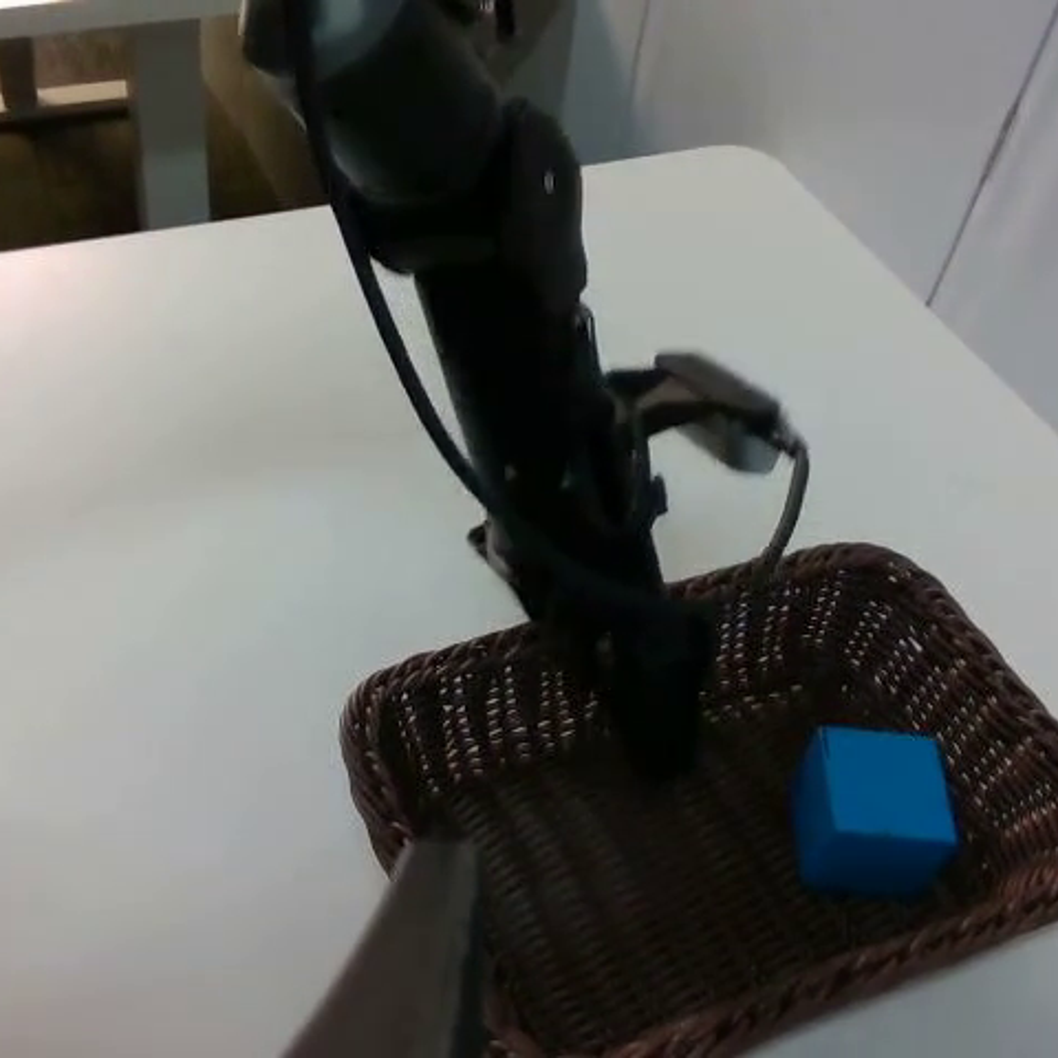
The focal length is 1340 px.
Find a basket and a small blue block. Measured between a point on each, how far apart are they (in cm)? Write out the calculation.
Basket: pixel (653, 924), depth ≈ 56.4 cm
Small blue block: pixel (873, 821), depth ≈ 54.3 cm
Difference across the image ≈ 9.8 cm
Depth difference = 56.4 - 54.3 = 2.1 cm
Straight-line distance = √(difference across the image² + depth difference²) = √(9.8² + 2.1²) = 10.0 cm
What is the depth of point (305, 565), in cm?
68.5
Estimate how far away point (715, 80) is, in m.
1.057
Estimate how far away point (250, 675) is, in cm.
63.5
